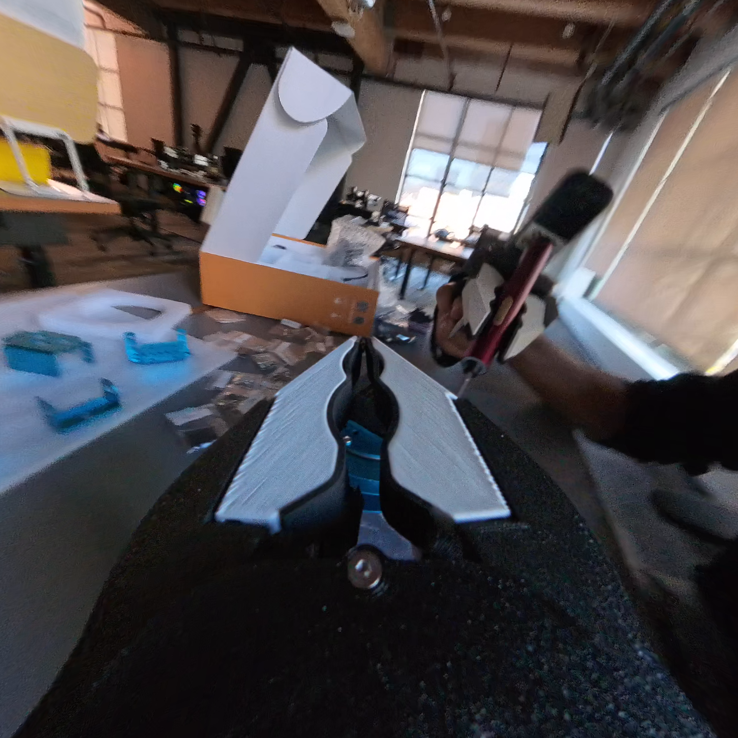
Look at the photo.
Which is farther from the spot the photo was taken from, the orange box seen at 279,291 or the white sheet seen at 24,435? orange box
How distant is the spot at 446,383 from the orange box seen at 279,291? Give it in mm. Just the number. 301
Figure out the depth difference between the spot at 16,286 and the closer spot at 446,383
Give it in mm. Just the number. 1447
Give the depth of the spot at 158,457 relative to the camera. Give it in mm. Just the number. 248
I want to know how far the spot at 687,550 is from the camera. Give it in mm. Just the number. 1225
